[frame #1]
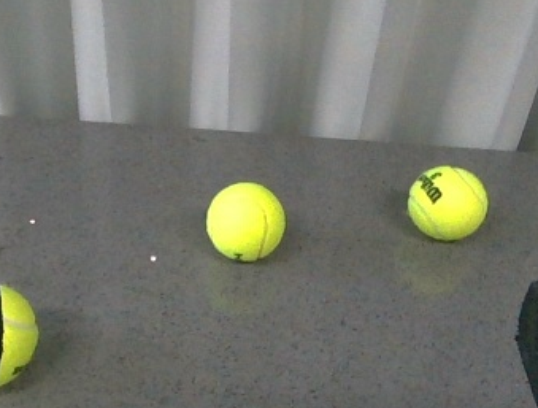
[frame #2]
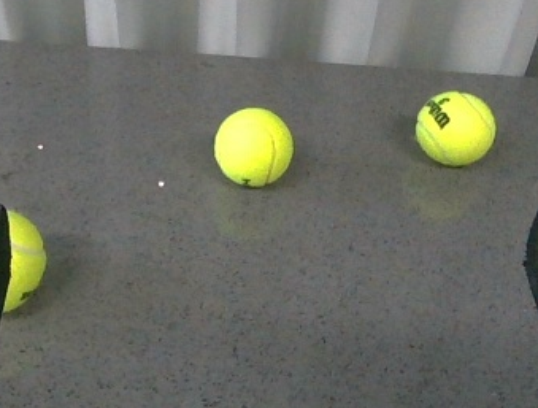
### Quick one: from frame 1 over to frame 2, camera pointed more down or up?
down

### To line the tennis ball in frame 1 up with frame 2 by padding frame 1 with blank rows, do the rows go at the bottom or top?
bottom

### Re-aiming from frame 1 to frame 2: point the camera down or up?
down

